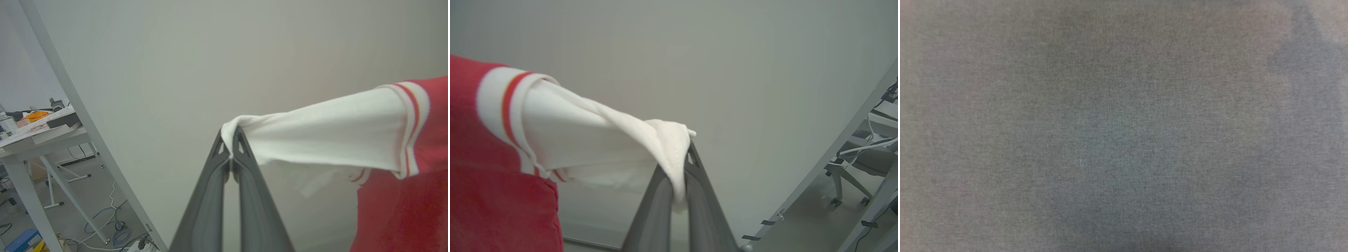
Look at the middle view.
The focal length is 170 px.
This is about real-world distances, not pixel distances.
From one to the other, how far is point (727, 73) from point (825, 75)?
0.18 meters

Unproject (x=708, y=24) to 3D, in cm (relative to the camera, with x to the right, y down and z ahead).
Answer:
(5.9, -17.1, 28.8)

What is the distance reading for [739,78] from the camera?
1.053ft

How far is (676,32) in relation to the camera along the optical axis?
29.2 cm

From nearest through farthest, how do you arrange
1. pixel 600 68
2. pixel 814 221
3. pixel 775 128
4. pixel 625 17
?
pixel 625 17, pixel 600 68, pixel 775 128, pixel 814 221

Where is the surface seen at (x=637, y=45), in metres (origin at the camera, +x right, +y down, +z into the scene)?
(-0.064, -0.141, 0.300)

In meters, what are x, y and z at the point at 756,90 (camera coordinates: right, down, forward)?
(0.160, -0.067, 0.328)

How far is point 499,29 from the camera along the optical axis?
11.35 inches

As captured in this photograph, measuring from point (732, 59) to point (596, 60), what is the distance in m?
0.25

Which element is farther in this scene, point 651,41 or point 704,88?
point 704,88

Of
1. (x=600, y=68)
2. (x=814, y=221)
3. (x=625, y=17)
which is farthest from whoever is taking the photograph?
(x=814, y=221)

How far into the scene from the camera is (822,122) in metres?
0.33

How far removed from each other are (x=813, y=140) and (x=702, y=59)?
0.28m

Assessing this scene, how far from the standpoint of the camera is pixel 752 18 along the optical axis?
283 millimetres

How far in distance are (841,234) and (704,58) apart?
1503 millimetres

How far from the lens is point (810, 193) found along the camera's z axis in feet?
4.43

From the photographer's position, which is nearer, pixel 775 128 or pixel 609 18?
pixel 609 18

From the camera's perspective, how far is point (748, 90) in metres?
0.33

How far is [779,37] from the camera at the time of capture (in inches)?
11.49

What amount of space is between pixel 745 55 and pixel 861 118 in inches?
8.73

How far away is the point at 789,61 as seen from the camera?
1.003 feet

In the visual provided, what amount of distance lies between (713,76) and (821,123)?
9.25 inches

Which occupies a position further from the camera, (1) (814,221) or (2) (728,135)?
(1) (814,221)
